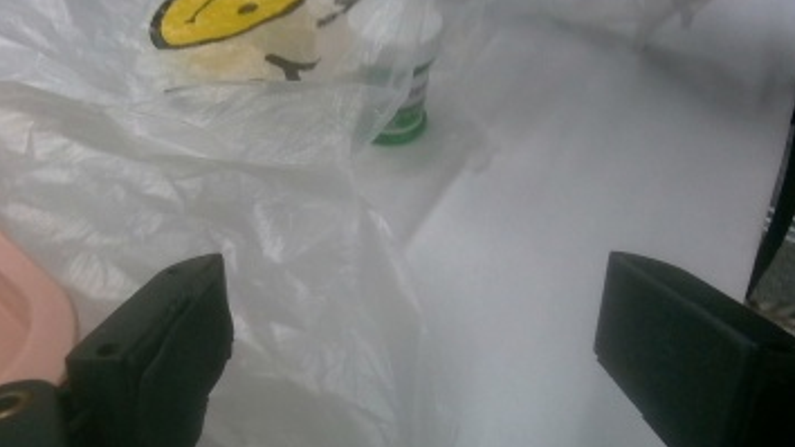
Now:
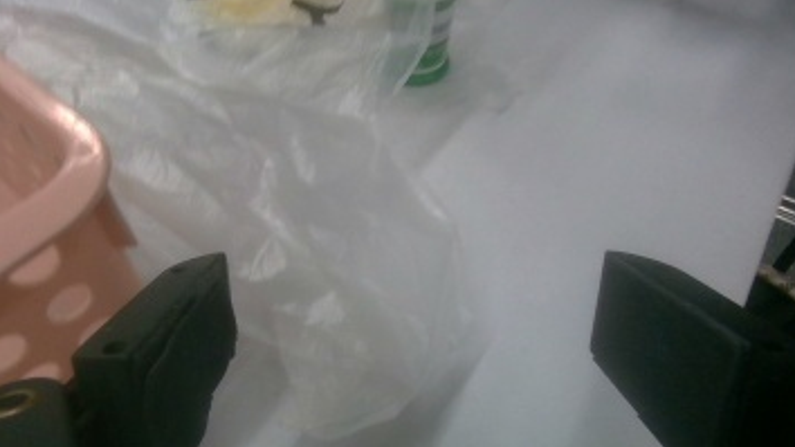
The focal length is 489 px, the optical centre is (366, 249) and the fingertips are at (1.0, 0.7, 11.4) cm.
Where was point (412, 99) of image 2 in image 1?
[390, 160]
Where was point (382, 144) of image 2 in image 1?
[362, 199]
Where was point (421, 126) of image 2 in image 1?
[400, 190]
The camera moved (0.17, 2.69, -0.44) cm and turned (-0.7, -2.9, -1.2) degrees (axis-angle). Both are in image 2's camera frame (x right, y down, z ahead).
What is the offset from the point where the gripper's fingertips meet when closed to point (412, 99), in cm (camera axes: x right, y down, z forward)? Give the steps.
In image 1: (390, 160)
Lens distortion: small
With the camera's turn undone = (390, 160) rotated by (0.7, 2.9, 1.2) degrees = (417, 154)
Shift in y = 154 - 99 = 55 px
Pixels from centre = 154 - 249 = -95 px
Depth = (focal length * move down - pixels from centre * move ahead) / shift = (489 * 2.69 - (-95) * (-0.44)) / 55 = (1315.41 - 41.8) / 55 = 1273.61 / 55 = 23.2 cm
Right of the camera = (x - centre x) * depth / focal length = (412 - 366) * 23.2 / 489 = 2.2 cm
Down from the camera = (y - centre y) * depth / focal length = (99 - 249) * 23.2 / 489 = -7.1 cm
From the fingertips = (right, down, depth) - fingertips = (2.2, -7.1, 23.2) - (1.0, 0.7, 11.4) = (1.2, -7.8, 11.8) cm
Between the fingers? no
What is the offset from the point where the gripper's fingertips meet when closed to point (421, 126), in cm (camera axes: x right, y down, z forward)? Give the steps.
In image 1: (400, 190)
Lens distortion: small
With the camera's turn undone = (400, 190) rotated by (0.7, 2.9, 1.2) degrees = (426, 185)
Shift in y = 185 - 126 = 59 px
Pixels from centre = 185 - 249 = -64 px
Depth = (focal length * move down - pixels from centre * move ahead) / shift = (489 * 2.69 - (-64) * (-0.44)) / 59 = (1315.41 - 28.16) / 59 = 1287.25 / 59 = 21.8 cm
Right of the camera = (x - centre x) * depth / focal length = (421 - 366) * 21.8 / 489 = 2.5 cm
Down from the camera = (y - centre y) * depth / focal length = (126 - 249) * 21.8 / 489 = -5.5 cm
From the fingertips = (right, down, depth) - fingertips = (2.5, -5.5, 21.8) - (1.0, 0.7, 11.4) = (1.5, -6.2, 10.4) cm
Between the fingers? no
